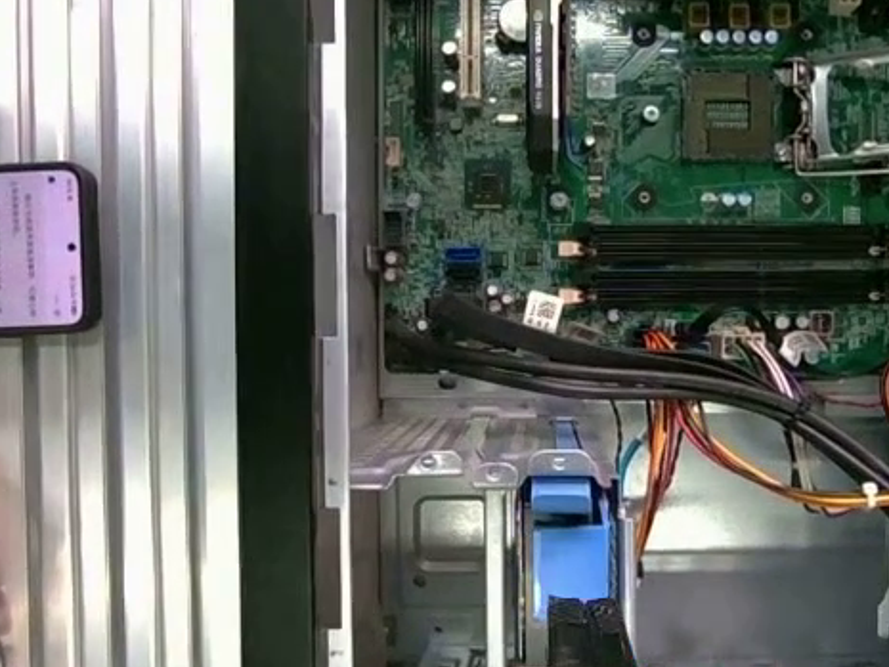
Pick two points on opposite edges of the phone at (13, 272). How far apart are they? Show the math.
Physical size ≈ 7.9 cm
Opposite edges: (10, 164), (15, 334)
Size in the image = √((15 − 10)² + (334 − 164)²) = 170 px
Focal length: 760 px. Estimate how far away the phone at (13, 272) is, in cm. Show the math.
Depth = focal length × physical size ÷ size in the image = 760 × 7.9 ÷ 170 = 35.3 cm
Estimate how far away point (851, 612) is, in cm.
36.3
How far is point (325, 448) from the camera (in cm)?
19.5
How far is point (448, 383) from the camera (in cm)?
35.5
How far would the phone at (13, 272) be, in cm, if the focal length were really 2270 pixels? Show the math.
Depth = focal length × physical size ÷ size in the image = 2270 × 7.9 ÷ 170 = 105.5 cm
